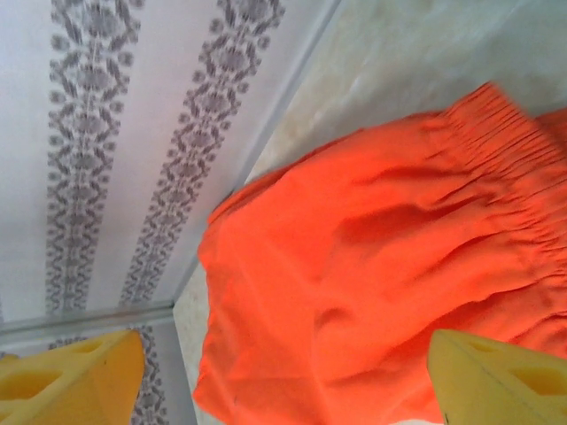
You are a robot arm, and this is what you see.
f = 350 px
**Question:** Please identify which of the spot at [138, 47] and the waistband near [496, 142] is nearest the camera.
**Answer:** waistband near [496, 142]

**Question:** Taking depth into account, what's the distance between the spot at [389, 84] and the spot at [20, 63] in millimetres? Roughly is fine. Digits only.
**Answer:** 334

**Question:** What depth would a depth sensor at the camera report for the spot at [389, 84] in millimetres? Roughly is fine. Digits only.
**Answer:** 297

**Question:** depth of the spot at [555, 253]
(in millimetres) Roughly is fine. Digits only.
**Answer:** 171

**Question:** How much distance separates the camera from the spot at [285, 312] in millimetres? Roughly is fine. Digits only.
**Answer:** 382

